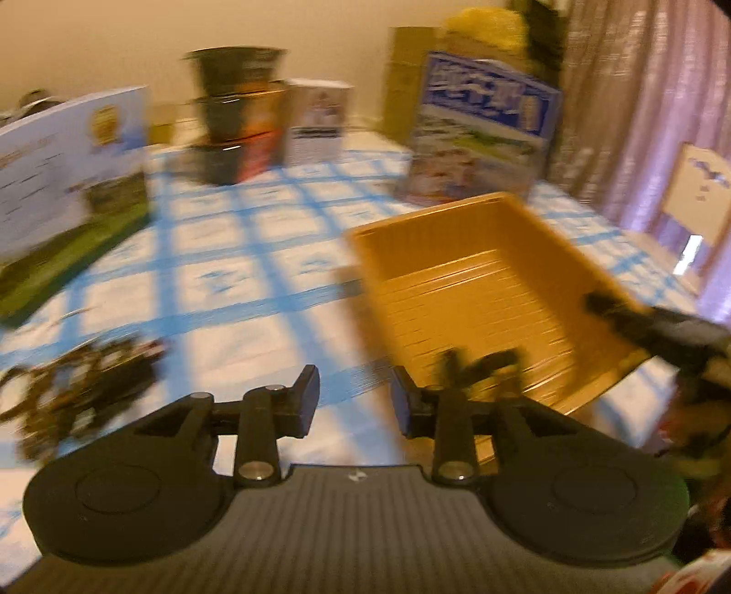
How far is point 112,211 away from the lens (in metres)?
0.343

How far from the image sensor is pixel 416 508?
50 mm

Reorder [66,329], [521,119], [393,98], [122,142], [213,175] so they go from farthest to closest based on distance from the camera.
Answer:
[393,98]
[213,175]
[521,119]
[122,142]
[66,329]

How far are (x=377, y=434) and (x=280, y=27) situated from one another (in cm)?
126.7

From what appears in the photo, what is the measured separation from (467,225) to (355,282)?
14.7 cm

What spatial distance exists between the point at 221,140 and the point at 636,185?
5.877 ft

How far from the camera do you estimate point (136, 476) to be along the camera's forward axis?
0.162ft

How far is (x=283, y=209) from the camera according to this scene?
50.6 cm

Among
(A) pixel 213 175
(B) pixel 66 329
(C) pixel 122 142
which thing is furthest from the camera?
(A) pixel 213 175

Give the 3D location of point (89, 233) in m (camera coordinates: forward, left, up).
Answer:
(0.315, 0.322, 0.067)

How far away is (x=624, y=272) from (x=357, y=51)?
118.1cm

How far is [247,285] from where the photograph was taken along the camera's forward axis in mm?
347

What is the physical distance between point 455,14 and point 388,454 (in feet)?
5.503

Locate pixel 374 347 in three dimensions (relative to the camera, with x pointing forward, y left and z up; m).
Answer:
(0.304, -0.017, -0.052)

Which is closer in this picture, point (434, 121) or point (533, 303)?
point (533, 303)

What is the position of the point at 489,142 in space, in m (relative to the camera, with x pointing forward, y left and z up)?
(0.487, -0.217, 0.239)

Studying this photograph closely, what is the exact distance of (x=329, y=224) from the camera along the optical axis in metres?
0.484

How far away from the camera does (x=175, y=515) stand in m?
0.042

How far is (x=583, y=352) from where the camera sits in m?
0.265

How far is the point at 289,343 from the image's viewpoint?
29.3 centimetres

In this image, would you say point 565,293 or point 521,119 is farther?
point 521,119

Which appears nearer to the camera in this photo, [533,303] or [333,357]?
[333,357]

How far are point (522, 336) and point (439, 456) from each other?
27.7cm
